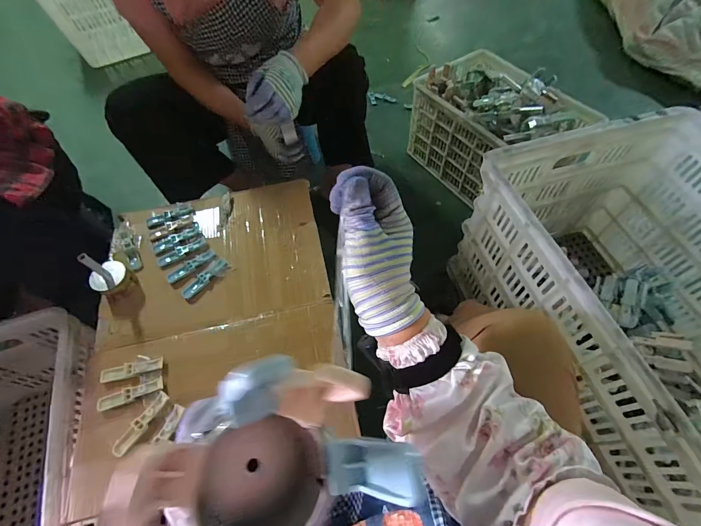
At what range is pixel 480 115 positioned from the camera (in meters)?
0.87

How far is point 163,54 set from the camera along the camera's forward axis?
2.479 ft

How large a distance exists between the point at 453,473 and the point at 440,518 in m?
0.12

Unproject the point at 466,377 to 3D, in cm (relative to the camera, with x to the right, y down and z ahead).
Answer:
(10.3, 10.1, 28.8)

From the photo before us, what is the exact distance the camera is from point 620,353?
1.436 ft

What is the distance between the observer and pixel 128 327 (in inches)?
22.95

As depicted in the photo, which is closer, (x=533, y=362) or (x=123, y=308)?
(x=533, y=362)

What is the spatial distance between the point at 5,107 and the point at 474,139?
1076 millimetres

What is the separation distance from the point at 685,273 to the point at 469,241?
1.574 feet

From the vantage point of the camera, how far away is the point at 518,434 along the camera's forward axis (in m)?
0.27

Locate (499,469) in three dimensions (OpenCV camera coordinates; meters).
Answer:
(0.126, 0.174, 0.274)

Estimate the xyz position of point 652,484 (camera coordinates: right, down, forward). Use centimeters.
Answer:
(41.7, 30.6, 44.7)

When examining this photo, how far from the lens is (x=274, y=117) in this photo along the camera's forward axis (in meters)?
0.57

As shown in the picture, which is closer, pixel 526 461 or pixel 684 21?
pixel 526 461

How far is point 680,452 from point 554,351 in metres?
0.18

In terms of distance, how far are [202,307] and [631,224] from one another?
102.2 cm

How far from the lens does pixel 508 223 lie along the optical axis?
0.63 meters

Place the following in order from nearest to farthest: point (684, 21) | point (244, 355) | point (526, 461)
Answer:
point (526, 461) < point (244, 355) < point (684, 21)

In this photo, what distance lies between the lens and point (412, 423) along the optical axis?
287mm

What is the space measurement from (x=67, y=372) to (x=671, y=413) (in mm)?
894

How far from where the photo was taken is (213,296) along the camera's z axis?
623 millimetres

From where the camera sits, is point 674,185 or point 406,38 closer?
point 674,185

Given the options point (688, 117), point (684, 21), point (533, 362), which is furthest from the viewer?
point (684, 21)
